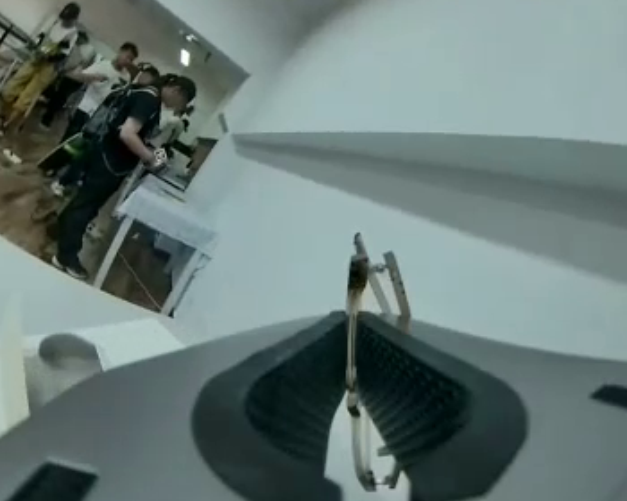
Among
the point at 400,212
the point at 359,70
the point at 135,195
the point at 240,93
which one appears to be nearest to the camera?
the point at 400,212

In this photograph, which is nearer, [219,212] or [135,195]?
[135,195]

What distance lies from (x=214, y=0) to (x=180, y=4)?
0.351m

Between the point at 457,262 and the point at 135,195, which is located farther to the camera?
the point at 135,195

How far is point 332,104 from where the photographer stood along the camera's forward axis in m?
0.963

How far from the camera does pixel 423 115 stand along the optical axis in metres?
0.544

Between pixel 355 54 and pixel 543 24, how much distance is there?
0.886m

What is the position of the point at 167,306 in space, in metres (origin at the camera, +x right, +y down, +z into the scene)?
(-1.018, 0.428, 1.872)

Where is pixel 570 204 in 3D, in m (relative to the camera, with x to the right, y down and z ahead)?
(0.478, -0.056, 0.376)

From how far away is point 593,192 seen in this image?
1.115 feet

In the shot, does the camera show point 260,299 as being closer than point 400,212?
No

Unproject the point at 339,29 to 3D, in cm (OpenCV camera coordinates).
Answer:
(14.8, -150.6, 144.9)

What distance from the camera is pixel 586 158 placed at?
11.21 inches

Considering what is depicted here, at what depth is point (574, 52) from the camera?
0.275 meters

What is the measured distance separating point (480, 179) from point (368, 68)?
0.649 metres

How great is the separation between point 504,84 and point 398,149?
33.6cm

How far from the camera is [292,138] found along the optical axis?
1.261 metres

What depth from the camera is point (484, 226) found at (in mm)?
515

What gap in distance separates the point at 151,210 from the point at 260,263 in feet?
2.857

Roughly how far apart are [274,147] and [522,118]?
5.098ft

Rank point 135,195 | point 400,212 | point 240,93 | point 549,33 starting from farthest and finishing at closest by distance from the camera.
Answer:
point 240,93 > point 135,195 > point 400,212 > point 549,33

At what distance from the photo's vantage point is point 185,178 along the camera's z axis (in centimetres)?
306.9

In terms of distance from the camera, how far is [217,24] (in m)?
2.056
